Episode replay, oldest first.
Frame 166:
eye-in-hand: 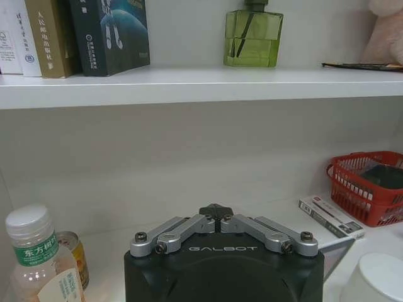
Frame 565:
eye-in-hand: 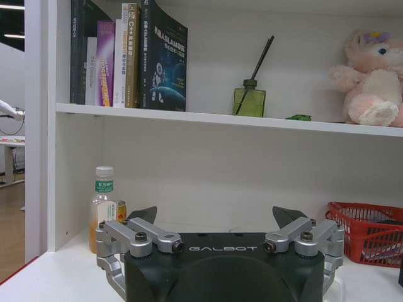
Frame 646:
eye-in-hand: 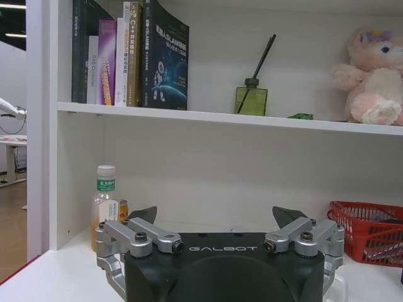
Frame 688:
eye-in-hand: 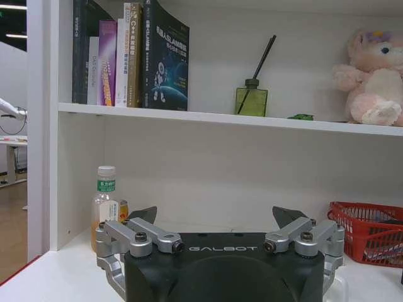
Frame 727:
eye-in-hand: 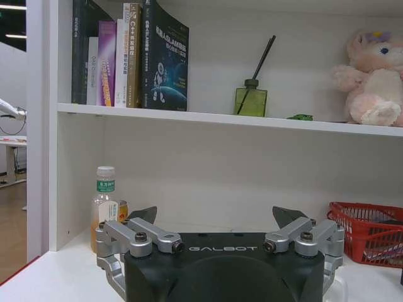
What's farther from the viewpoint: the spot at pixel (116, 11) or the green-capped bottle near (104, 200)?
The spot at pixel (116, 11)
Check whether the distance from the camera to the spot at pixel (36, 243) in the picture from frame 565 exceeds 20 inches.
Yes
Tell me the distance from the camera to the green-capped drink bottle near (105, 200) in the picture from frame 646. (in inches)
22.4 inches
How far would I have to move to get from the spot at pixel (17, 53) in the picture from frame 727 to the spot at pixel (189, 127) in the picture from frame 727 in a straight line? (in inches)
189.7 inches
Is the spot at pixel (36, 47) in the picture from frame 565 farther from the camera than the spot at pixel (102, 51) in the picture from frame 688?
Yes
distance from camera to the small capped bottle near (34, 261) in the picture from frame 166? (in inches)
9.8 inches
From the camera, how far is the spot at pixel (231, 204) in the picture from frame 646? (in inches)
30.7 inches
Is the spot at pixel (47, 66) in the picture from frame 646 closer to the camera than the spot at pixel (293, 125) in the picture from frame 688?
No
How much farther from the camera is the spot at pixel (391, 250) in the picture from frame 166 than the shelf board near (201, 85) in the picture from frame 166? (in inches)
9.3 inches
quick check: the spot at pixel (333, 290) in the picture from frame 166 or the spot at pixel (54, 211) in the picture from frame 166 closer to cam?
The spot at pixel (333, 290) in the picture from frame 166
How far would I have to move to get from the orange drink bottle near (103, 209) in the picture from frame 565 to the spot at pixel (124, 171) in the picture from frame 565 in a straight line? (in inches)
9.1 inches
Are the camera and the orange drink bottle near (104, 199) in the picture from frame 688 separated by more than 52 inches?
No
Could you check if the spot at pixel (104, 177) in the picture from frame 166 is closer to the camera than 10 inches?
No
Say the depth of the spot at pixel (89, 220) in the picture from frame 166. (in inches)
18.9 inches
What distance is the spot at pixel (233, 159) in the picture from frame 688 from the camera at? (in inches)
30.1 inches
